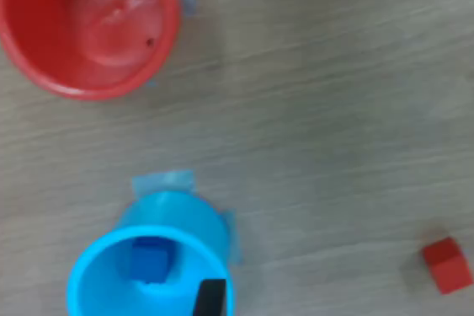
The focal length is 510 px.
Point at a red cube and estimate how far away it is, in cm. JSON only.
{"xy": [444, 256], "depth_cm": 36.9}
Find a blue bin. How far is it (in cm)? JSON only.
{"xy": [103, 290], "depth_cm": 34.6}
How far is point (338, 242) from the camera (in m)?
0.385
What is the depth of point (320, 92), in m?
0.356
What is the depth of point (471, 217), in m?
0.381
